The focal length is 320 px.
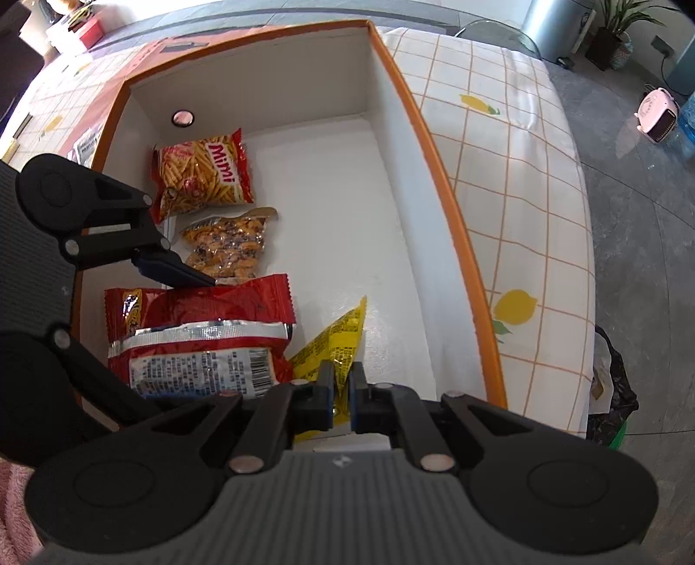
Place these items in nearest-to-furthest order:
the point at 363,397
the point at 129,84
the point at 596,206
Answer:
1. the point at 363,397
2. the point at 129,84
3. the point at 596,206

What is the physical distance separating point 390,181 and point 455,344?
0.522 ft

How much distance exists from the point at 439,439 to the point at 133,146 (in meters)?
0.289

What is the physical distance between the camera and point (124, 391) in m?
0.111

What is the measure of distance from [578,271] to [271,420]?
0.296 m

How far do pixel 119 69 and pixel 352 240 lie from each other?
1.783 ft

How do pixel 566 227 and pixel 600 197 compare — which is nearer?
pixel 566 227

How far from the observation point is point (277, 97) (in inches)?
10.04

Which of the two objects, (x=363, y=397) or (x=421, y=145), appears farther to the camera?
(x=421, y=145)

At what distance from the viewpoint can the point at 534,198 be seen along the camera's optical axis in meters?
0.267

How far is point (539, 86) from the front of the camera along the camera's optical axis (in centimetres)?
31.9

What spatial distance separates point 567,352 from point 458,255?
169 millimetres

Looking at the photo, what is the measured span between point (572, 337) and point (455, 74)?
12.71 inches

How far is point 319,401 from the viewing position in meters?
0.090

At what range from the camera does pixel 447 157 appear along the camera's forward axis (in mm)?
280

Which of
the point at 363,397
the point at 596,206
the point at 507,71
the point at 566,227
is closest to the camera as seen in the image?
the point at 363,397

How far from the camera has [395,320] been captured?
0.239 m

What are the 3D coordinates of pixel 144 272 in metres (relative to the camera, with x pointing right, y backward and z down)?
(-0.112, -0.159, -0.011)

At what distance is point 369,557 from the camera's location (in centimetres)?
3.4

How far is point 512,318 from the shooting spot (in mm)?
236

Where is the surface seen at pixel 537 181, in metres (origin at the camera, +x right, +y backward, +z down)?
(0.196, -0.273, -0.112)

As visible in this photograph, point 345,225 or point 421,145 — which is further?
point 345,225

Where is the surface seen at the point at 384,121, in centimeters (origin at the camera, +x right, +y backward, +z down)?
(3.2, -22.7, -13.3)
